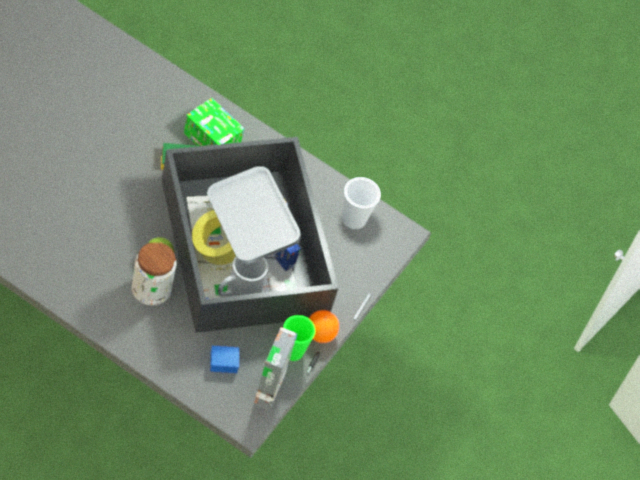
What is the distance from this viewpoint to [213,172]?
4.26m

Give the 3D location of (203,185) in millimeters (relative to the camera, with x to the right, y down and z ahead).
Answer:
(-263, -123, 4265)

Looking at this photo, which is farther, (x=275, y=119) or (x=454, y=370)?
(x=275, y=119)

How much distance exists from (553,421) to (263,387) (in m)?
1.13

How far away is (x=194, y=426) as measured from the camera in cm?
461.1

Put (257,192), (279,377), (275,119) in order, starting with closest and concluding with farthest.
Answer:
(279,377) < (257,192) < (275,119)

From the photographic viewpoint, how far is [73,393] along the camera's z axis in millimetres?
4607

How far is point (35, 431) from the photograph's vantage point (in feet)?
14.88

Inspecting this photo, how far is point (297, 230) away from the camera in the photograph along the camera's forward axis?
4.05 metres

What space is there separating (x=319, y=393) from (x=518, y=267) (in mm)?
684

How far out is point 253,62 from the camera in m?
5.25

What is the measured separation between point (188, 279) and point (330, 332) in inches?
12.87

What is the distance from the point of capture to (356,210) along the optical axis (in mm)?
4192

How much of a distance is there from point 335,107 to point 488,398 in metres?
0.96

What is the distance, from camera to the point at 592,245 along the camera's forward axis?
5.10 meters

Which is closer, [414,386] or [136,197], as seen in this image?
[136,197]

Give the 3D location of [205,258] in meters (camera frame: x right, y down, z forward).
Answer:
(-0.251, 0.041, 4.134)
